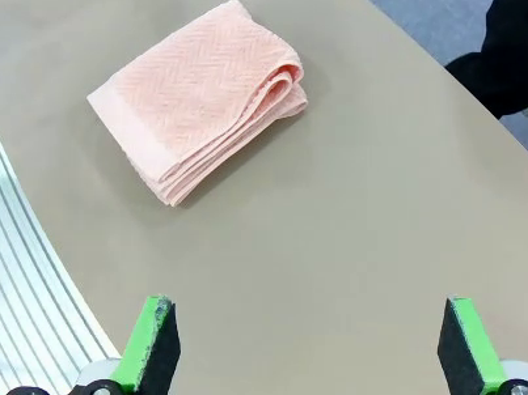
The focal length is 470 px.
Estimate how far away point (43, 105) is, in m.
0.676
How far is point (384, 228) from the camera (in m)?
0.590
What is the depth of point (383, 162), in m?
0.619
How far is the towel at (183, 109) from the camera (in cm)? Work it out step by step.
Actual span ≈ 24.6 cm
Edge pixels: (126, 153), (280, 38)
Apparent span = sqrt((280 - 126)^2 + (153 - 38)^2) = 192 px
Depth = focal length * actual span / apparent span = 470 * 24.6 / 192 = 60.2 cm
